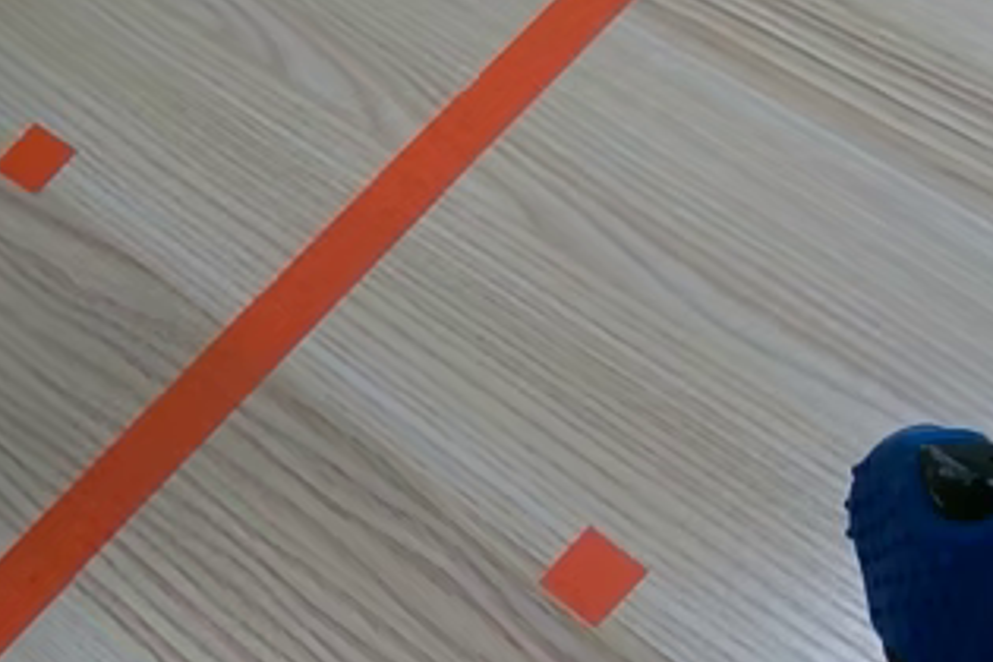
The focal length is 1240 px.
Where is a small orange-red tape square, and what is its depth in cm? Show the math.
Position in the image: (594, 572)
Endpoints: (566, 607), (619, 548)
Span in the image = √((619 − 566)² + (607 − 548)²) = 79 px
Actual span ≈ 2.0 cm
Depth = focal length × actual span / span in the image = 1240 × 2.0 / 79 = 31.4 cm
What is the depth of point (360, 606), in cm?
31.9
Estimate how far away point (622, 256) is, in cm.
35.4
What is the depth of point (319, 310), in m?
0.35
